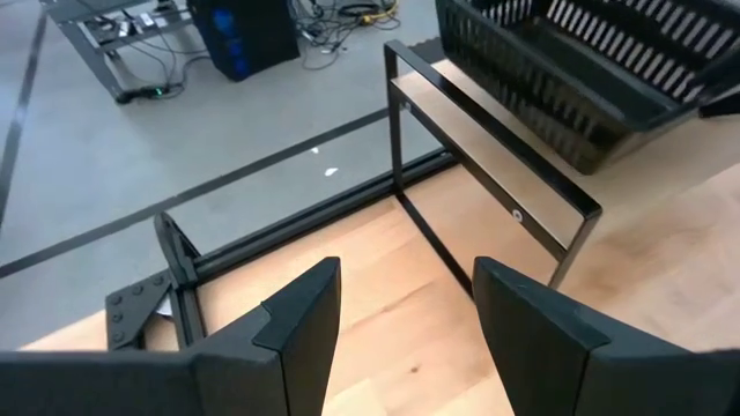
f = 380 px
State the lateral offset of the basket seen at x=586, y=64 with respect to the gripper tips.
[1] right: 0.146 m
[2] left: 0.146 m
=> [1]
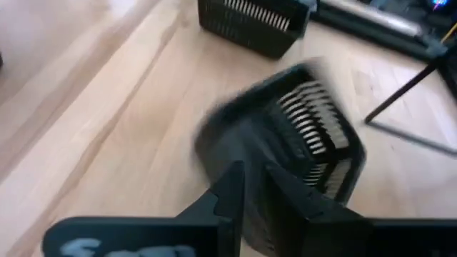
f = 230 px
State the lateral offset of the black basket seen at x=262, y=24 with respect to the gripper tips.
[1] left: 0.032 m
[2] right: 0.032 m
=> [2]
